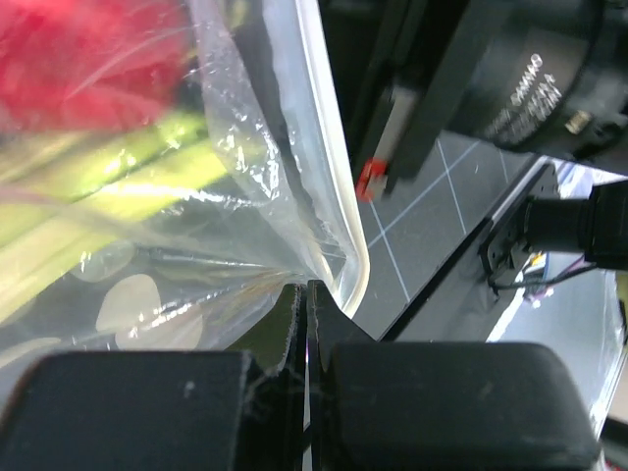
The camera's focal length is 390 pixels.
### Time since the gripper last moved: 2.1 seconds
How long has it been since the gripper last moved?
2.1 seconds

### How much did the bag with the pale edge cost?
The photo doesn't show a price, so I can't tell what it cost.

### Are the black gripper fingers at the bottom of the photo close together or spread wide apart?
Close together

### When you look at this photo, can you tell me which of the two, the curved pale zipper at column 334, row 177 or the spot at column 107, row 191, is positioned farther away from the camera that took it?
spot at column 107, row 191

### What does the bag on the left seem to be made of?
It seems to be made of clear, flexible plastic.

